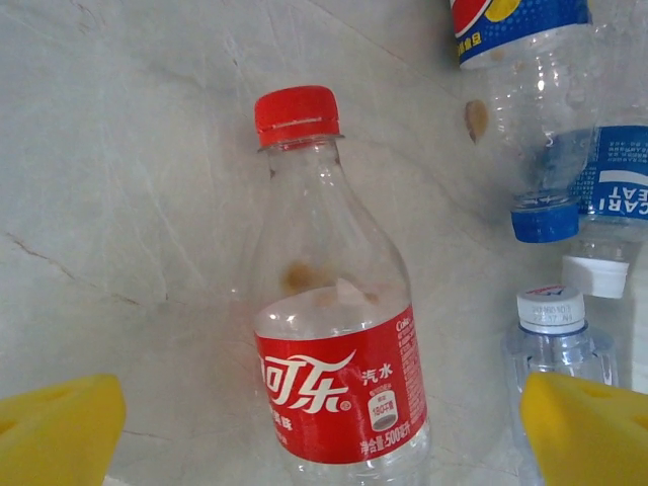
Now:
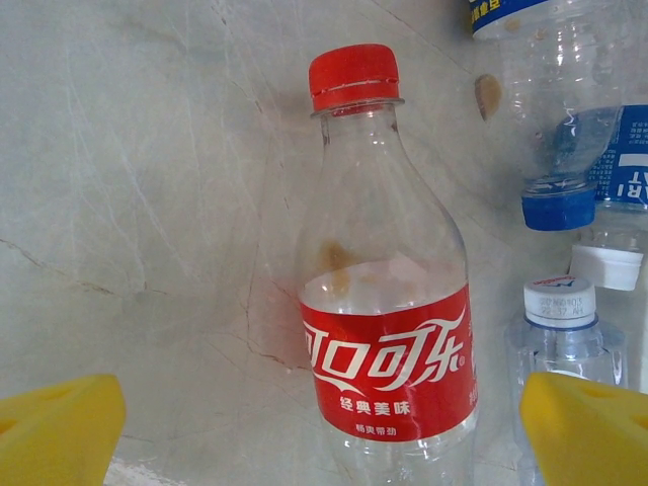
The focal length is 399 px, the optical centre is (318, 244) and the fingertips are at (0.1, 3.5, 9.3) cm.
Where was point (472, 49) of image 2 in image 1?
[460, 78]
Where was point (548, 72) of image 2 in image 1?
[527, 99]
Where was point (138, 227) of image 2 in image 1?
[160, 244]
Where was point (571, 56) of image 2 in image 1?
[551, 83]
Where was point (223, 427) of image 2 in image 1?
[235, 428]
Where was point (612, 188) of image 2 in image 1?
[594, 203]
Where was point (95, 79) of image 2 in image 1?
[125, 116]
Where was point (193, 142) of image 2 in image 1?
[209, 168]
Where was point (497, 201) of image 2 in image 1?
[490, 216]
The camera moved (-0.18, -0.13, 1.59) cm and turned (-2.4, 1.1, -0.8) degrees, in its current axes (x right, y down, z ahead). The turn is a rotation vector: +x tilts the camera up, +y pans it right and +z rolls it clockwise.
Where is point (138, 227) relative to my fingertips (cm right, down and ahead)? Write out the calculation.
In image 1: (160, 244)
Lens distortion: small, but the point shifts too little to triangulate reliably
Depth by eye ≈ 13.8 cm
Right of the camera = (x - centre x) × depth / focal length = (138 - 318) × 13.8 / 399 = -6.2 cm
Down from the camera = (y - centre y) × depth / focal length = (227 - 244) × 13.8 / 399 = -0.6 cm
From the fingertips = (right, down, depth) - fingertips = (-6.2, -0.6, 13.8) - (0.1, 3.5, 9.3) = (-6.3, -4.1, 4.5) cm
Between the fingers? no
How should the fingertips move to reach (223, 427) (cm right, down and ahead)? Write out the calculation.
In image 1: (235, 428)
Lens distortion: small
Corrected for the turn = (235, 428) rotated by (2.4, -1.1, 0.8) degrees = (226, 408)
Shift in y = 408 - 427 = -19 px
Pixels from centre = 408 - 244 = 164 px
Depth = (focal length × move down - pixels from centre × move ahead) / shift = (399 × (-0.13) - 164 × 1.59) / (-19) = (-51.87 - 260.76) / (-19) = -312.63 / (-19) = 16.5 cm
Right of the camera ≈ -4.0 cm
Down from the camera ≈ 7.7 cm
From the fingertips = (right, down, depth) - fingertips = (-4.0, 7.7, 16.5) - (0.1, 3.5, 9.3) = (-4.1, 4.2, 7.2) cm
Between the fingers? no
